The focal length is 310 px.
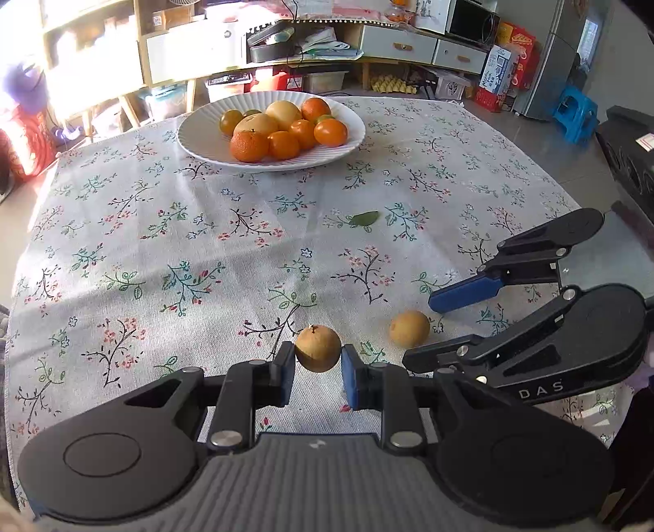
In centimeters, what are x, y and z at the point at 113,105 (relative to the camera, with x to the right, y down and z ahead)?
(-81.8, -70.1, 86.5)

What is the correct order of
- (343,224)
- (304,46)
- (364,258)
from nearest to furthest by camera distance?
(364,258) → (343,224) → (304,46)

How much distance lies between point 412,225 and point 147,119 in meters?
1.29

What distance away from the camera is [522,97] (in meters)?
1.49

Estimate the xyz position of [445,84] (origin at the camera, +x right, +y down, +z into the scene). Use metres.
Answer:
(0.735, -1.126, 1.371)

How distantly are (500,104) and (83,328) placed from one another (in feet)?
7.45

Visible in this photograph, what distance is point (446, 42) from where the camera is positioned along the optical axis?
1.16m

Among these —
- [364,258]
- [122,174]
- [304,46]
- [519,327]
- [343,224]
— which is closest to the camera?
[519,327]

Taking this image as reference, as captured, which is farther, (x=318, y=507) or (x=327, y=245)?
(x=327, y=245)

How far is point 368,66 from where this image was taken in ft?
3.96

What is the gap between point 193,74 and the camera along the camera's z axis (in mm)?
908

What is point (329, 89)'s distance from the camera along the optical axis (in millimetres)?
1255

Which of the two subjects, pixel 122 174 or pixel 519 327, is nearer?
pixel 519 327

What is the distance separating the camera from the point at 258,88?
1.09 m

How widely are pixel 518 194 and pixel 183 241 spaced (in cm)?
40.9

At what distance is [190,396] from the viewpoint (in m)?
0.08

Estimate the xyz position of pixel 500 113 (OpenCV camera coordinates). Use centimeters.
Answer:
(123.3, -112.5, 155.5)

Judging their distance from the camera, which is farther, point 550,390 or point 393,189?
point 393,189

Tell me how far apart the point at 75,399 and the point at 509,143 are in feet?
2.33

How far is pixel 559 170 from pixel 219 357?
1.94 metres

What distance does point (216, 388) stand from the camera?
0.09 meters

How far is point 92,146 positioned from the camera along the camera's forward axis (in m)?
0.33

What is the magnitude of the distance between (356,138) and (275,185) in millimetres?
101
